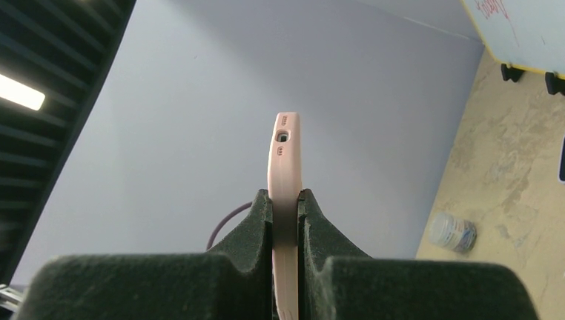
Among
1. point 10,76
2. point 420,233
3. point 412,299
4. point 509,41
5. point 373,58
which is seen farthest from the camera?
point 10,76

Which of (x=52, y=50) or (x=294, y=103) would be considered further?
(x=52, y=50)

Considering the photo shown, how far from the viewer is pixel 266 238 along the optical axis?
0.09 metres

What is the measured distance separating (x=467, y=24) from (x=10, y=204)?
338.9 centimetres

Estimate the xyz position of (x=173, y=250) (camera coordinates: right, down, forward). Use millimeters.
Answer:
(-270, 225, 799)

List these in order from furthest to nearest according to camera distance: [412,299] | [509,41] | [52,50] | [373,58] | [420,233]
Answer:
1. [52,50]
2. [373,58]
3. [420,233]
4. [509,41]
5. [412,299]

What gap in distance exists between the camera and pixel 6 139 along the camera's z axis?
251.1 cm

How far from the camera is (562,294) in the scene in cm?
31.8

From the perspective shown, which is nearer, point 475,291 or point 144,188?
point 475,291

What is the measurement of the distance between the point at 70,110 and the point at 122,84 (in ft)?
8.00

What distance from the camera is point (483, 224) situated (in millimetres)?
499

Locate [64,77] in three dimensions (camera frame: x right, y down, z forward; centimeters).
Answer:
(-180.3, -68.3, 268.3)

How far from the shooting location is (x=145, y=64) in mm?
864

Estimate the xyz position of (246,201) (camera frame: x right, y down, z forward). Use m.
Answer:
(-0.088, 0.102, 0.799)

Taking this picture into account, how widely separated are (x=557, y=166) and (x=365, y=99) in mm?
467

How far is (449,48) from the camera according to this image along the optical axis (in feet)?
2.64

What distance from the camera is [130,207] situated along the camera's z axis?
820 mm

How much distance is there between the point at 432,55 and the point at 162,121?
0.71 meters

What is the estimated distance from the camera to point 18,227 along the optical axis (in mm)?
2808

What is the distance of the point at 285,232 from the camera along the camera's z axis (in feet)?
0.31

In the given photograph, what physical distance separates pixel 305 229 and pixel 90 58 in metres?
3.23

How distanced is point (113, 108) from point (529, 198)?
91.0 centimetres

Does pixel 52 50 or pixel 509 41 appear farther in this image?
pixel 52 50
